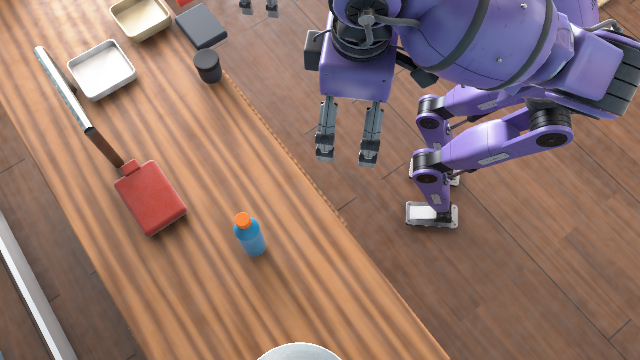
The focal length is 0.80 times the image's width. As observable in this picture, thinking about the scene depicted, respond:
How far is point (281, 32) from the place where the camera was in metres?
2.476

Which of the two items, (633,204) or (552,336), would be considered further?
(633,204)

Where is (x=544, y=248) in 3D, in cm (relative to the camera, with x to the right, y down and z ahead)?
(88.9, 27.1, 203.6)

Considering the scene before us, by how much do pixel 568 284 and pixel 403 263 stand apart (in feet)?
2.079

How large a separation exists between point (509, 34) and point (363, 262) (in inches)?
32.81

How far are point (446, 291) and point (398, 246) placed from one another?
249 millimetres

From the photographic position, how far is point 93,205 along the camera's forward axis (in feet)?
4.266

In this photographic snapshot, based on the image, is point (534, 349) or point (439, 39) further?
point (534, 349)

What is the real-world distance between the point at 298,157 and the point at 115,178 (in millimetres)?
988

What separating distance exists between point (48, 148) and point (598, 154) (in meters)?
2.082

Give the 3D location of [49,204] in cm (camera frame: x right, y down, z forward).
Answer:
(-112.7, 10.2, 214.2)

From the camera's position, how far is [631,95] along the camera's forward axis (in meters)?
0.603

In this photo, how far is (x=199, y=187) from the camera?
131.5 centimetres

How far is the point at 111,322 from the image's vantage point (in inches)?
76.71

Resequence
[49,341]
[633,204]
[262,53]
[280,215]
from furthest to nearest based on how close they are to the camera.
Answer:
[262,53], [633,204], [49,341], [280,215]

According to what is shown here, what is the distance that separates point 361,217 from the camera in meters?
2.099

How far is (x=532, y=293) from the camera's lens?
6.456 ft

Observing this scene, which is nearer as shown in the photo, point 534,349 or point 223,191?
point 223,191

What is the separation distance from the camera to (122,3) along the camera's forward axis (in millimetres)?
1523

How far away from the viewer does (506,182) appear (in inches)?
84.66

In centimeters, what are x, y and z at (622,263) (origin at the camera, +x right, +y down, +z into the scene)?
(118.1, 32.6, 200.8)

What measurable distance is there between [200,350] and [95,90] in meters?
0.775

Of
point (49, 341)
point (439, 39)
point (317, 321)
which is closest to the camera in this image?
point (439, 39)
